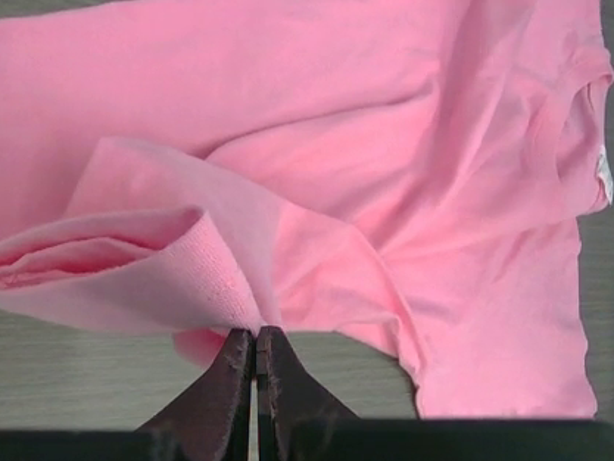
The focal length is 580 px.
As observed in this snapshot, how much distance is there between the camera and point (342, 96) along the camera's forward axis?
400 mm

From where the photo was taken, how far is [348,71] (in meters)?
0.40

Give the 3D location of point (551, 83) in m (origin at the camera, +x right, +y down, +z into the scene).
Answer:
(0.201, -0.121, 0.497)

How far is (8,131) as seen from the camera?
30.0 centimetres

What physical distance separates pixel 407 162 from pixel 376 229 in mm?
56

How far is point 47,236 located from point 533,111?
0.39 metres

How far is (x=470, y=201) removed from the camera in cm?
44.5

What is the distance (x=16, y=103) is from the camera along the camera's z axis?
0.995 ft

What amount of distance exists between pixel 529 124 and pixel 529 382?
21.1 cm

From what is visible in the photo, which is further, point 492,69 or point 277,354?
point 492,69

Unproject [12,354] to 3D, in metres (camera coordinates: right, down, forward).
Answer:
(-0.158, 0.066, 0.297)

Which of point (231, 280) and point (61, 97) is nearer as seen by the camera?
point (231, 280)

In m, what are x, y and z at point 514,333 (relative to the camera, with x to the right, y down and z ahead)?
(0.167, 0.084, 0.472)

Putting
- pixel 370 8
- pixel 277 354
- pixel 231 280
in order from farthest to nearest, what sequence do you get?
1. pixel 370 8
2. pixel 231 280
3. pixel 277 354

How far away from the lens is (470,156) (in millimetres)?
430

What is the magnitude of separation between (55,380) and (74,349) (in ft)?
0.06

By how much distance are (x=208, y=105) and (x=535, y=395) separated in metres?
0.35

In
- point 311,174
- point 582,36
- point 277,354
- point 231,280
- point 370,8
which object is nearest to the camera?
point 277,354

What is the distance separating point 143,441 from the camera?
0.03m

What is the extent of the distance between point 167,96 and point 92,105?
0.04 meters

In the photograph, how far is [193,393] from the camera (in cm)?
9.6

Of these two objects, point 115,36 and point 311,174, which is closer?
point 115,36

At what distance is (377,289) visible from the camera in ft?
1.30
